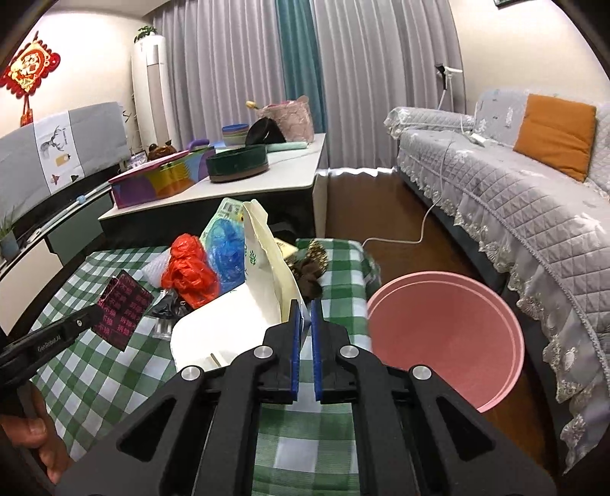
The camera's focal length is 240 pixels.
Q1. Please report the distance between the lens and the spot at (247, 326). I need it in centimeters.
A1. 16.2 centimeters

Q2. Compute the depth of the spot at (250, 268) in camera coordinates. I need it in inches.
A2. 6.9 inches

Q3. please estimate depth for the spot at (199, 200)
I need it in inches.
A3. 15.8 inches

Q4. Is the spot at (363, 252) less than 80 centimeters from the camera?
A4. Yes

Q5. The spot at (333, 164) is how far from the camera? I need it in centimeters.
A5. 209.9 centimeters

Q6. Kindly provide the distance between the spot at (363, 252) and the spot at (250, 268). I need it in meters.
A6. 0.284 meters

